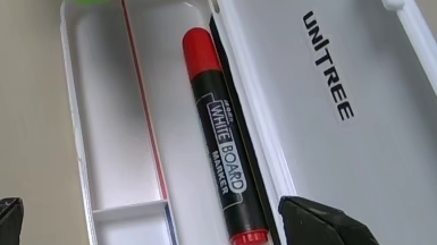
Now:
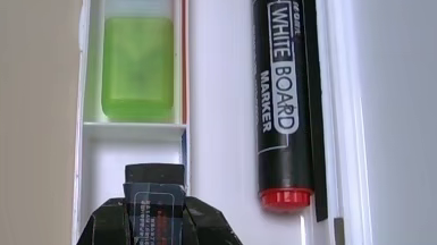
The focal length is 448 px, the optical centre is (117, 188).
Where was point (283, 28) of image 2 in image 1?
[221, 119]
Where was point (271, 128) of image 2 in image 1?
[228, 191]
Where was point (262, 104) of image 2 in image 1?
[218, 175]
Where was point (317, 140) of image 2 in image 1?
[262, 193]
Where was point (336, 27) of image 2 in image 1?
[257, 112]
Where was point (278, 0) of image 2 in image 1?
[213, 100]
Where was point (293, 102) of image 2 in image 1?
[239, 169]
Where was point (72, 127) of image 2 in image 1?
[81, 216]
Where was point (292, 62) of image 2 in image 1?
[232, 142]
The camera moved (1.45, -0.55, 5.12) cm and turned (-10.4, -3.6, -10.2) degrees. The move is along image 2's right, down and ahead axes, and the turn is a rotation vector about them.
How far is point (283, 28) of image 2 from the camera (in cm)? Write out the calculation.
Match in image 1: (221, 119)
Lens distortion: small
Corrected for the turn = (221, 119) rotated by (10.4, 3.6, 10.2) degrees = (275, 55)
Shift in y = 55 - 28 = 27 px
Pixels from centre = 55 - 188 = -133 px
Depth = (focal length * move down - pixels from centre * move ahead) / shift = (448 * (-0.55) - (-133) * 5.12) / 27 = (-246.4 - (-680.96)) / 27 = 434.56 / 27 = 16.1 cm
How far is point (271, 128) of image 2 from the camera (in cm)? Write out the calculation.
Match in image 1: (228, 191)
Lens distortion: small
Corrected for the turn = (228, 191) rotated by (10.4, 3.6, 10.2) degrees = (265, 132)
Shift in x = 265 - 271 = -6 px, too small to triangulate
Depth by eye ~ 15.2 cm
